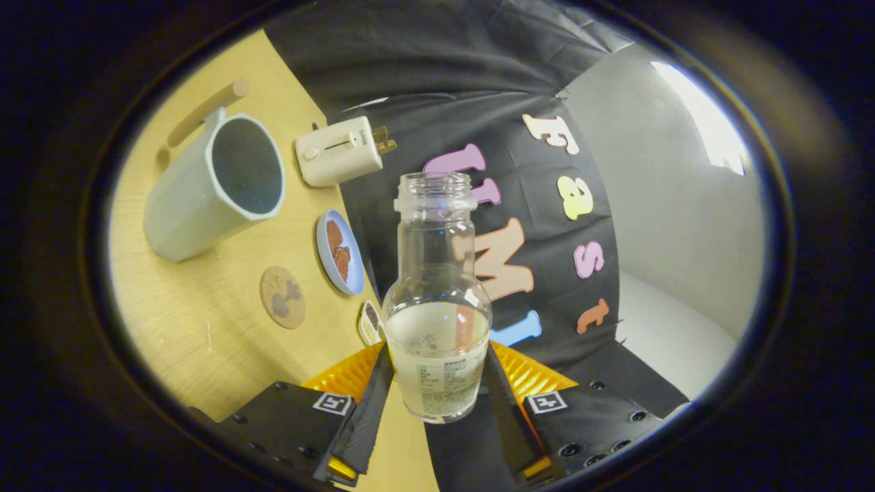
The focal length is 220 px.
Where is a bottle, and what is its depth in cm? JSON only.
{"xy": [435, 303], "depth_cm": 10.3}
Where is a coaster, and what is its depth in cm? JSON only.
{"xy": [281, 289], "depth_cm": 24.5}
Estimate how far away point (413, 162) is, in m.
0.870
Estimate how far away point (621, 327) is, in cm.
115.8
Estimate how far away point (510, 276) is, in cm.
92.4
